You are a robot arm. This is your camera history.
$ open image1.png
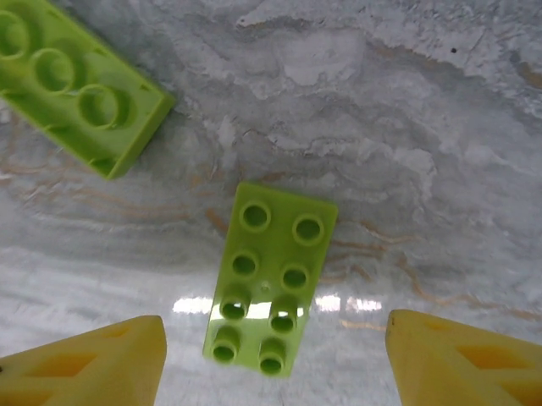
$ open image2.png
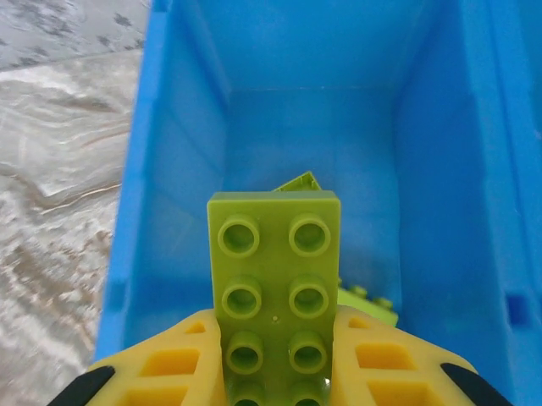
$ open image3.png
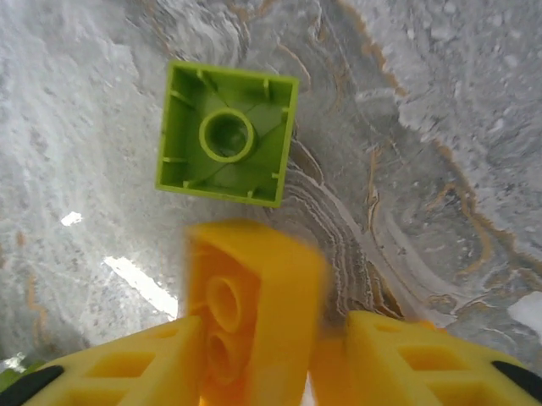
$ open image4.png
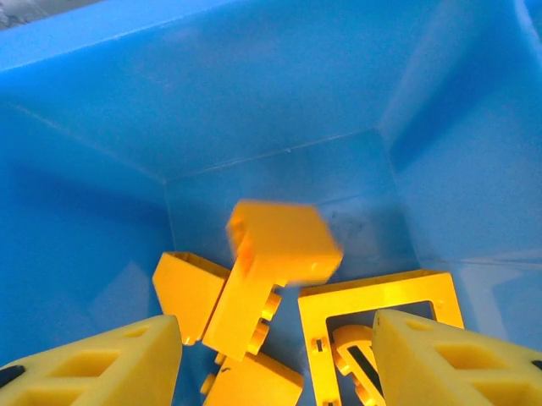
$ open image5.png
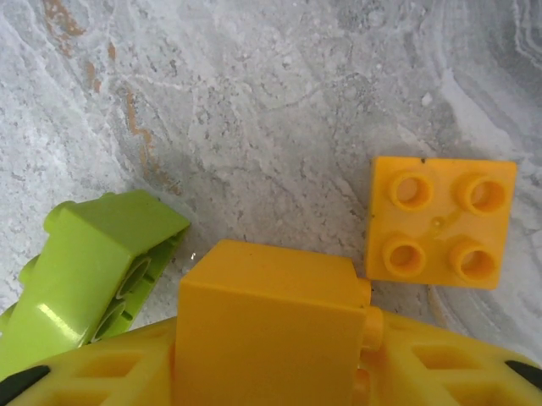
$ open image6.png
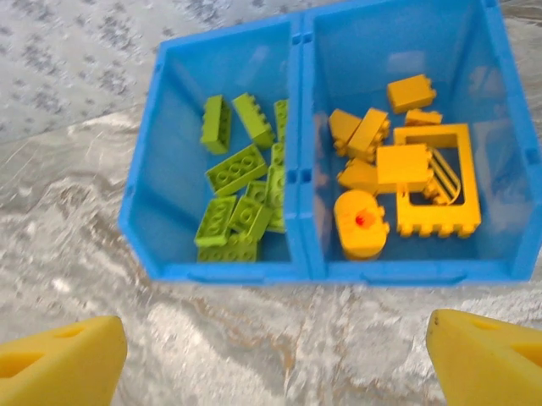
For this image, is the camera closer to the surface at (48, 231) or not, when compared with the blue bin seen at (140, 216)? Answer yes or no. no
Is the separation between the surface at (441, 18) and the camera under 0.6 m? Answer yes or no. yes
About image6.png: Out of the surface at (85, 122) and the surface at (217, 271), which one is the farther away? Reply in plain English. The surface at (85, 122), I'd say.
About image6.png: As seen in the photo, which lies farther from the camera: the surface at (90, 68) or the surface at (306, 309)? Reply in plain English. I think the surface at (90, 68).
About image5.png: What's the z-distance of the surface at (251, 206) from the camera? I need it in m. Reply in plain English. It's 0.096 m away.
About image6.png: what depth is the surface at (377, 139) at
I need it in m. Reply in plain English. It's roughly 0.324 m from the lens.
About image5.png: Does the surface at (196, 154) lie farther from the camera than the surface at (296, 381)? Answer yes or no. yes
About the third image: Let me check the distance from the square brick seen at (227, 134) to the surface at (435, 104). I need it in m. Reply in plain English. I get 0.064 m.
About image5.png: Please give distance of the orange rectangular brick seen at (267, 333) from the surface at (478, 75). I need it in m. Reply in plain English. 0.079 m
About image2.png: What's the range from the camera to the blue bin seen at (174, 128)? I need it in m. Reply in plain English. Approximately 0.163 m.
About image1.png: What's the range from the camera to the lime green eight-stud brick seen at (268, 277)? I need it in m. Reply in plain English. Its depth is about 0.107 m.
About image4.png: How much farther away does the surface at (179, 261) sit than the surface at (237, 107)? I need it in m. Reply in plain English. Close to 0.026 m.
